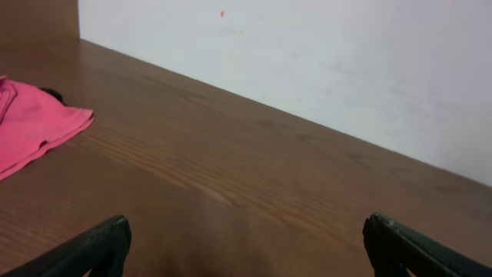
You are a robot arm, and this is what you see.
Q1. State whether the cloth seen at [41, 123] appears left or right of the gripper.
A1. left

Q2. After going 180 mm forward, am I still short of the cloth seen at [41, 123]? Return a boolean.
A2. true

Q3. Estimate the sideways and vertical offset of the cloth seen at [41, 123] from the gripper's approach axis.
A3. 282 mm left, 58 mm down

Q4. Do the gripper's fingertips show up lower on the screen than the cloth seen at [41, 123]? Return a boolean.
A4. true

